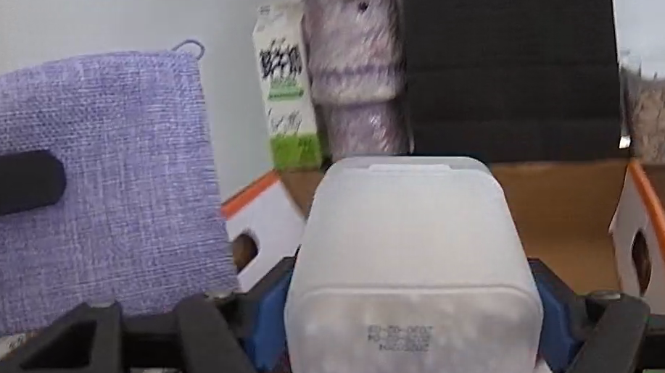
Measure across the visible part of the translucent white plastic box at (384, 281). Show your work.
True size ≈ 5.2 cm
Endpoints: (291, 281), (534, 281)
Apparent size = 534 - 291 = 243 px
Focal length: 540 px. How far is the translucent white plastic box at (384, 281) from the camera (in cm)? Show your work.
Depth = focal length × true size / apparent size = 540 × 5.2 / 243 = 11.6 cm
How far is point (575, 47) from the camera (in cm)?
58.4
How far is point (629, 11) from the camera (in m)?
0.655
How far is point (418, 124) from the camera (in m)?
0.669
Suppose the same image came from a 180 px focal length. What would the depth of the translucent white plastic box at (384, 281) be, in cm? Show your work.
Depth = focal length × true size / apparent size = 180 × 5.2 / 243 = 3.9 cm
